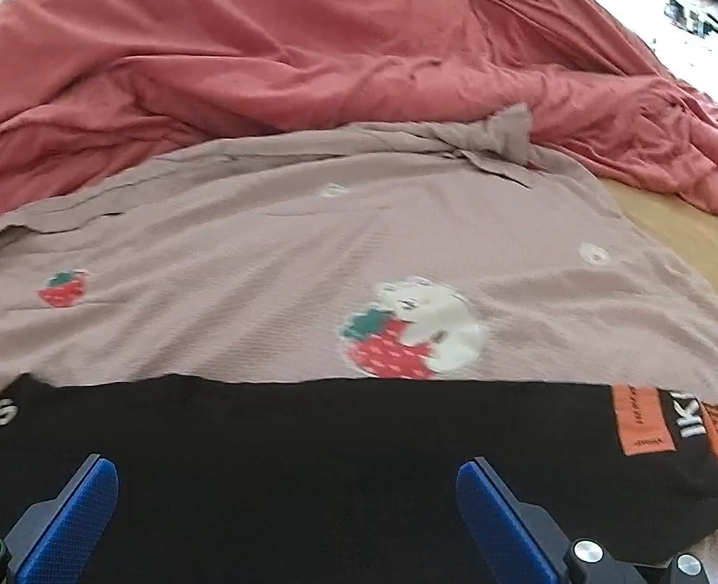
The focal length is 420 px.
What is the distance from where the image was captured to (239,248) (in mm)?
351

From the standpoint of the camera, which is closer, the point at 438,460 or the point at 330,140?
the point at 438,460

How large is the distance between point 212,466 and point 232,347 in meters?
0.090

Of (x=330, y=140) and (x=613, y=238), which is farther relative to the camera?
(x=330, y=140)

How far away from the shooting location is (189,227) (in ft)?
1.255

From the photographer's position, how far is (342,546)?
16.4 centimetres

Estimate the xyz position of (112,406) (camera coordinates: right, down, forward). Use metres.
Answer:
(-0.151, 0.069, 0.220)

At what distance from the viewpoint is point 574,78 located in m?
0.533

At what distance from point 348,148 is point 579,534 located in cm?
42.0

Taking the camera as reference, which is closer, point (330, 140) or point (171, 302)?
point (171, 302)

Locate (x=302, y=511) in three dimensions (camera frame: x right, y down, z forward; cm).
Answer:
(-2.4, 10.4, 17.9)

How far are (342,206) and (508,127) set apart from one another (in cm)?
25.9

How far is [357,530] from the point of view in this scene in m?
0.172

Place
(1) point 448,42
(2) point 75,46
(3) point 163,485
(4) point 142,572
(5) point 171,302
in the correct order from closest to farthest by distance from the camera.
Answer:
(4) point 142,572, (3) point 163,485, (5) point 171,302, (2) point 75,46, (1) point 448,42

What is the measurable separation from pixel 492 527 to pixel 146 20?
613 millimetres

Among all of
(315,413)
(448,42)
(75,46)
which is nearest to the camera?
(315,413)

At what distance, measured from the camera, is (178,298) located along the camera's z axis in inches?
12.03

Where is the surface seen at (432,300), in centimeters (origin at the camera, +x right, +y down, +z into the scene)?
(5.2, 0.5, 29.4)

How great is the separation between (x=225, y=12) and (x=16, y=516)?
58.6 centimetres

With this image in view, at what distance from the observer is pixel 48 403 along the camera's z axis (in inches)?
8.63

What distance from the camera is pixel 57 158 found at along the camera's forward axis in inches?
16.96

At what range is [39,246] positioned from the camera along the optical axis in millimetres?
367

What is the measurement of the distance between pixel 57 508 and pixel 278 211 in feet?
1.171
